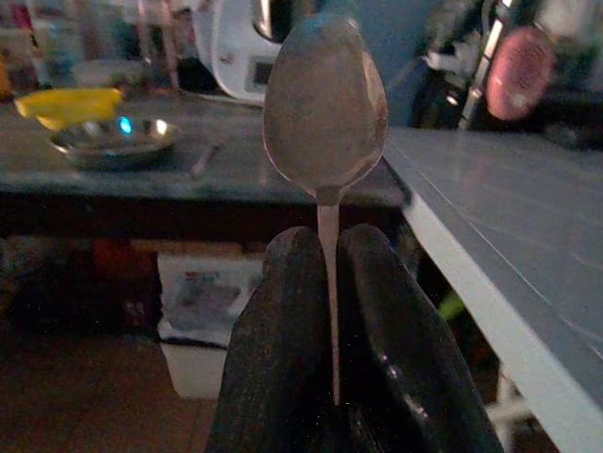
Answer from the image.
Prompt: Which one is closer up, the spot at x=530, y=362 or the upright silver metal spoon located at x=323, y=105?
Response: the upright silver metal spoon located at x=323, y=105

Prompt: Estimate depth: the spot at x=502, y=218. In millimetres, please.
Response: 387 millimetres

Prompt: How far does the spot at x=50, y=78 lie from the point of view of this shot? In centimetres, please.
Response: 81.8 centimetres

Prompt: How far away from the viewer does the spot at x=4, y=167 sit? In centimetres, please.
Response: 44.2 centimetres

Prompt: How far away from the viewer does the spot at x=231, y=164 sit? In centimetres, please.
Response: 48.6 centimetres

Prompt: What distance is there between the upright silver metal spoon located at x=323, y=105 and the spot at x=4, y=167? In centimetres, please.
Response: 48.3 centimetres

